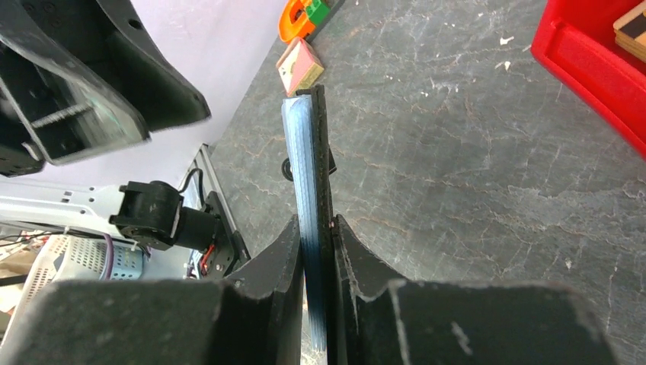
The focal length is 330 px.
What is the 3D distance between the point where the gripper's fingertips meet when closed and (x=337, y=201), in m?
0.208

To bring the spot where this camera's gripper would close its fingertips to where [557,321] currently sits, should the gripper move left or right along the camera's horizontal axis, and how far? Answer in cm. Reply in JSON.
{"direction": "right", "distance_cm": 2.4}

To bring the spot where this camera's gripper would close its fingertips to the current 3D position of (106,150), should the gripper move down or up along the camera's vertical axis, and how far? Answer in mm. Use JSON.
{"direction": "up", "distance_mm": 34}

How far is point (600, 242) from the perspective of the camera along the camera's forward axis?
7.17 inches

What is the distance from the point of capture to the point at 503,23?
0.276m

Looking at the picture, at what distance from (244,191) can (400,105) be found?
11.84 inches

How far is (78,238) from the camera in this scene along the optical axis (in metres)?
0.746

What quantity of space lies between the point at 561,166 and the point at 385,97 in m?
0.190

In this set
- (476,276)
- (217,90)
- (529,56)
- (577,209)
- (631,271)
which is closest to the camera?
(631,271)

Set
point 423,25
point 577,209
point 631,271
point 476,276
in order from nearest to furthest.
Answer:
1. point 631,271
2. point 577,209
3. point 476,276
4. point 423,25

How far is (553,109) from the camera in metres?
0.224

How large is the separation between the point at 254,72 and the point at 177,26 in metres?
0.176

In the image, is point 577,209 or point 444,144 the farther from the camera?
point 444,144

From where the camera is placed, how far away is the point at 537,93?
23.6cm

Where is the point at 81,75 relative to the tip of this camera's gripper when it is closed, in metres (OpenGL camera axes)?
(-0.111, 0.067, -0.003)

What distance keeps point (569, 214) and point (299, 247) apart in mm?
182

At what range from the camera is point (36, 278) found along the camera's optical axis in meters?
0.876

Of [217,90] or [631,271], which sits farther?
[217,90]

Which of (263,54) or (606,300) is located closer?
(606,300)

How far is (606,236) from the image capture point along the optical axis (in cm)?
18.1

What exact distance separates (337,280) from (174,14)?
0.705 metres

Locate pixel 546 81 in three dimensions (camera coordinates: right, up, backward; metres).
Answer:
(0.162, 0.073, -0.234)

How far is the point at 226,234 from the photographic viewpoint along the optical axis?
50.9cm

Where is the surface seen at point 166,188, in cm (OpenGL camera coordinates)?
(-22.8, -0.7, -48.2)

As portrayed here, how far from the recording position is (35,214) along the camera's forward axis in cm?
42.4

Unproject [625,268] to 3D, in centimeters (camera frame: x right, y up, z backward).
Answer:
(15.9, -4.5, -17.1)

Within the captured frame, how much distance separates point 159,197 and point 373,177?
0.317 metres
